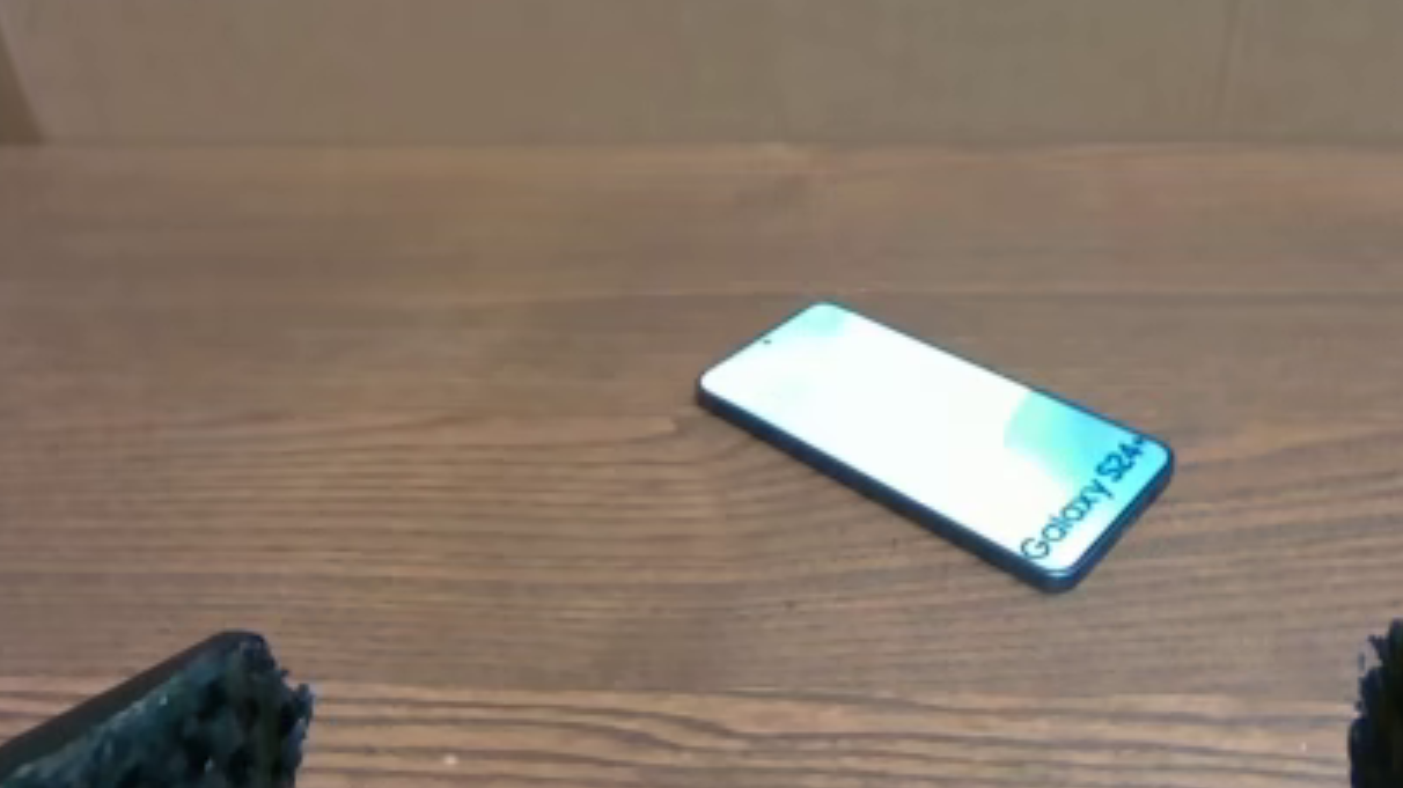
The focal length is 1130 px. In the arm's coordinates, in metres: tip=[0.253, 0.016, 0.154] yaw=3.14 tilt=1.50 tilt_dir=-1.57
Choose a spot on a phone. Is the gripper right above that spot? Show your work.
Phone: at (970, 449)
Where the gripper would land: below the picture
Gap right in the picture ≈ 0.043 m
Gap up in the picture ≈ 0.236 m
Picture right, in the arm's axes = (cos(yaw), sin(yaw)) = (cos(3.14), sin(3.14)) = (-1.000, 0.002)
Picture up, in the arm's axes = (-sin(yaw), cos(yaw)) = (-0.002, -1.000)
Move = gap right × picture right + gap up × picture up = 0.043 × (-1.000, 0.002) + 0.236 × (-0.002, -1.000) = (-0.043, -0.236) m
Goal = tip + move = (0.253, 0.016) + (-0.043, -0.236) = (0.210, -0.220) m
Distance to move = √((-0.043)² + (-0.236)²) = 0.240 m
Lined up (within 0.02 m)? 0.240 ≥ 0.02, so no
